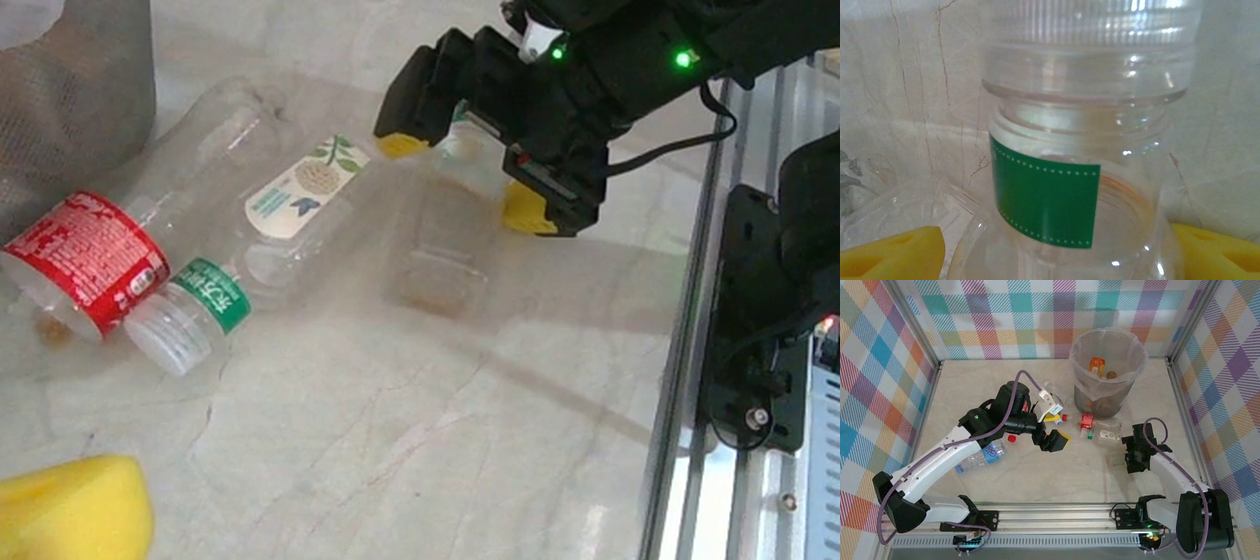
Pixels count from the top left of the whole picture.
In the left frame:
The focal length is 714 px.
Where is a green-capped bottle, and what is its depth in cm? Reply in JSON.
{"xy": [265, 221], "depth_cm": 37.0}
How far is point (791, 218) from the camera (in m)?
0.404
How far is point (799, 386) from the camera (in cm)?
46.4
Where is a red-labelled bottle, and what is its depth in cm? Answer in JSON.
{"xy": [85, 267], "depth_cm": 32.9}
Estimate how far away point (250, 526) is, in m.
0.343
